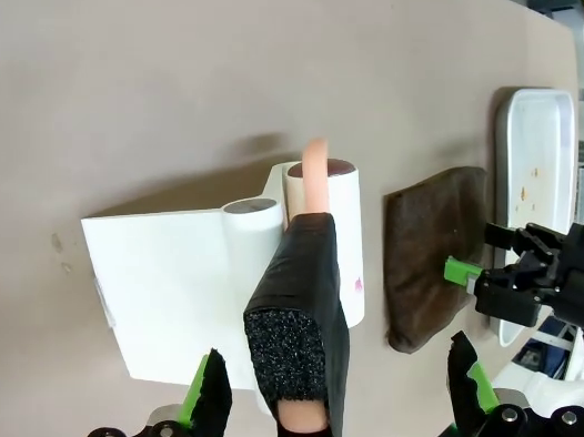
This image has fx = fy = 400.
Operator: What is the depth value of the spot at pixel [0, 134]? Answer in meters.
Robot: Approx. 0.163m.
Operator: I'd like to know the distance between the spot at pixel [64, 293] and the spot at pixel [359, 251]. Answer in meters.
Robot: Approx. 0.175m.
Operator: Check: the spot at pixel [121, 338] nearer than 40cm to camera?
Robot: Yes.
